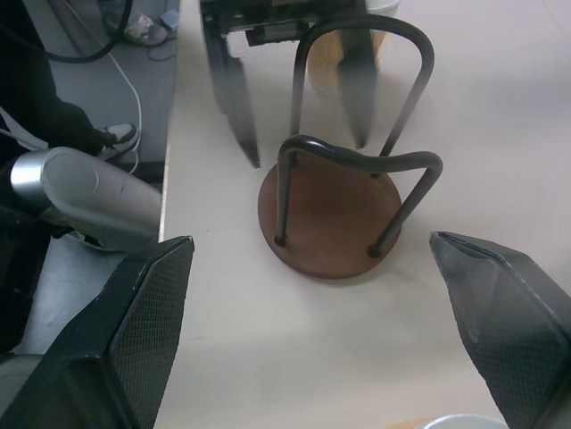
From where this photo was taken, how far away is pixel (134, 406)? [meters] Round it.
around 0.06 m
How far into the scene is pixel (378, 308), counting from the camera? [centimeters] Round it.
around 23 cm
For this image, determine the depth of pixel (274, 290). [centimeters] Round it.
around 23 cm
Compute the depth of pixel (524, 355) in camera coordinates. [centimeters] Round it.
around 6 cm
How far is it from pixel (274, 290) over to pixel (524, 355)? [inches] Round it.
around 7 in
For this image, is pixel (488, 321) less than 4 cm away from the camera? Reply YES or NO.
NO
